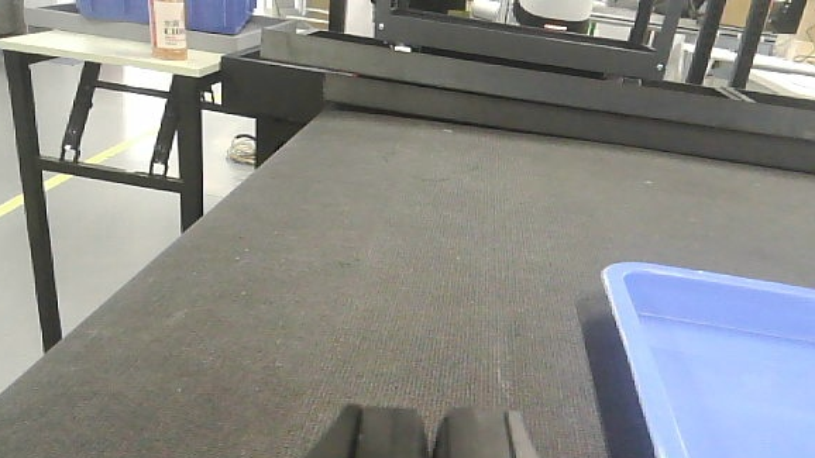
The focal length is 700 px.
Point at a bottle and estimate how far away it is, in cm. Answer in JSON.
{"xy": [168, 28], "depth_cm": 123.6}
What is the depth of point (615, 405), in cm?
38.7
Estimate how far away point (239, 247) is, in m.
0.53
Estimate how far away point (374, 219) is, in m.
0.61
